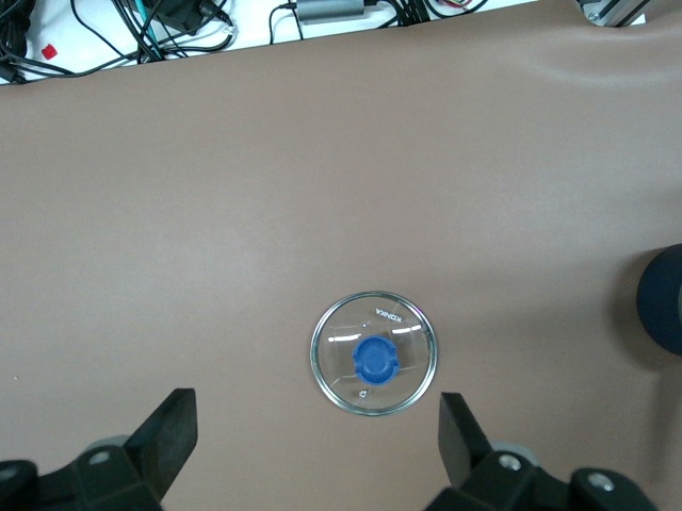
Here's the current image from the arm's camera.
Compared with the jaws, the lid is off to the right.
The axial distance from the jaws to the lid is 35.2 centimeters.
